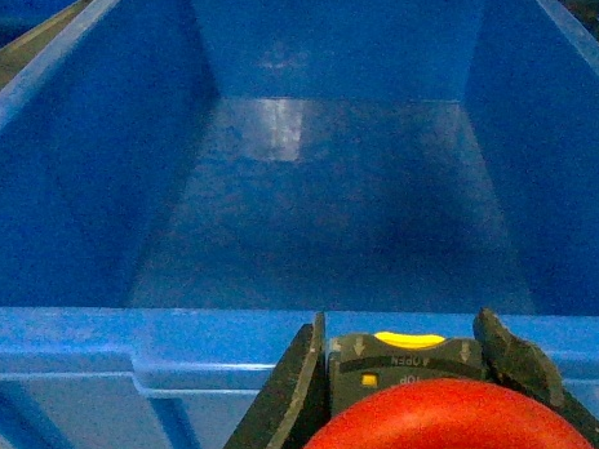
### Camera distance of the large blue container at (120,330), in mm? Roughly is fine.
162

### Which would the camera see as farther away: the spot at pixel (75,213) or the spot at pixel (279,145)?
spot at pixel (279,145)

### Estimate the distance that separates the spot at pixel (399,142) and the large blue container at (120,330). (in mm) Roughly is fine.
441

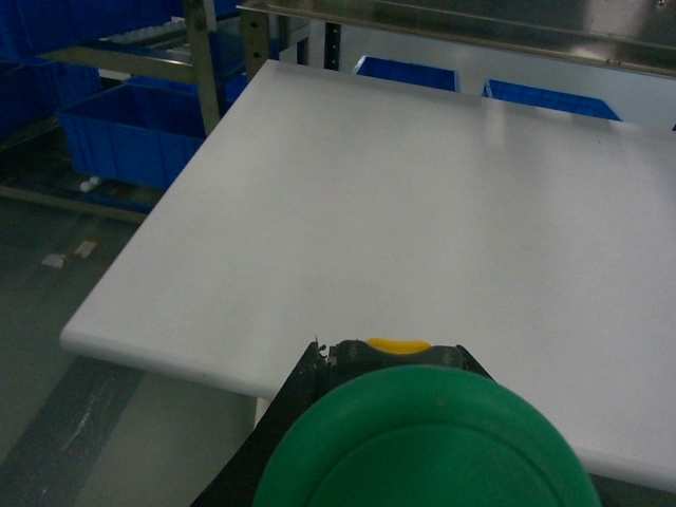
### Camera distance of the spot at pixel (230,198), in mm? Roughly is fine.
427

### Which would the camera see as farther away: the green button at (423,445) or the white table at (423,190)?
white table

### Estimate the distance that separates the white table at (423,190) and the spot at pixel (539,321). (in mm) Roughly is fine.
185

